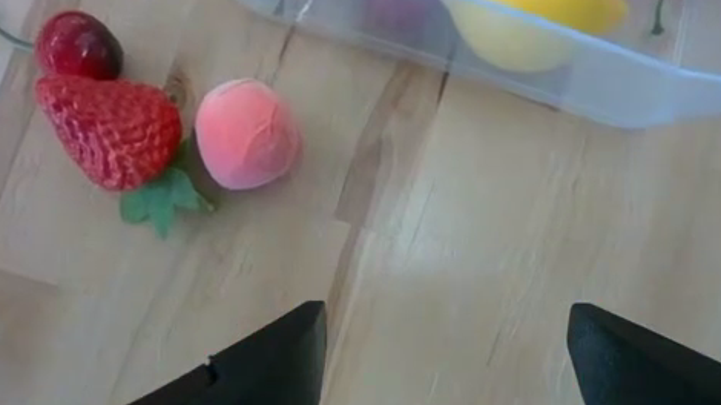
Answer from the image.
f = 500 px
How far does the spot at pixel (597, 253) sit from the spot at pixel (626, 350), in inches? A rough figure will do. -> 4 in or so.
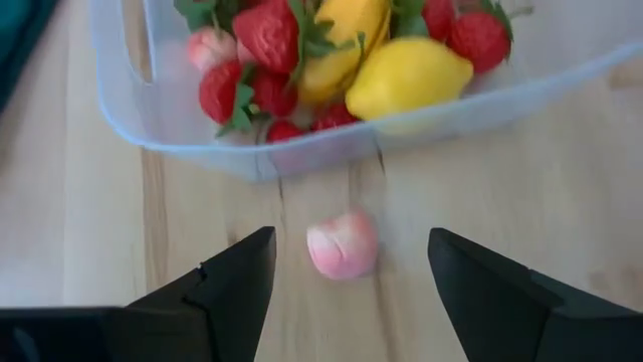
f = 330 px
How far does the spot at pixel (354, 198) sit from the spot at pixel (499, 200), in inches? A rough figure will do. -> 3 in or so.
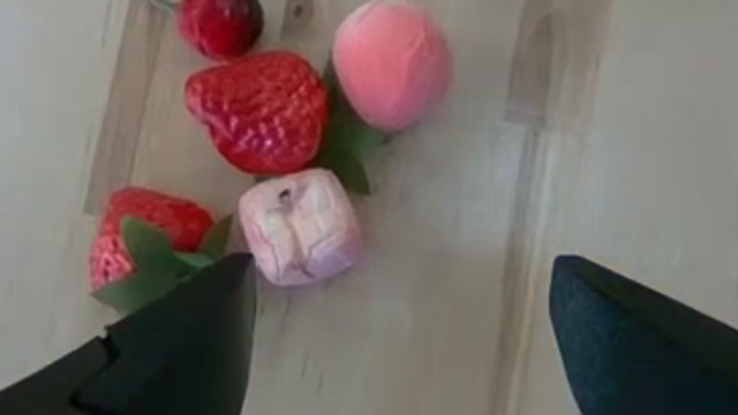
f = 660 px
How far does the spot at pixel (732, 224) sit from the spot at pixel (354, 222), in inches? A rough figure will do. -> 4 in or so.
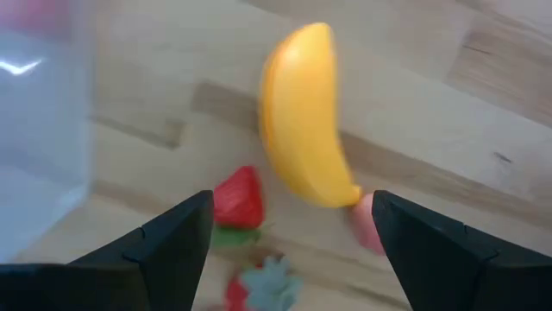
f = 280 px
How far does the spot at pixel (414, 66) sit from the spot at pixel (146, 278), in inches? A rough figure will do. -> 6 in or so.
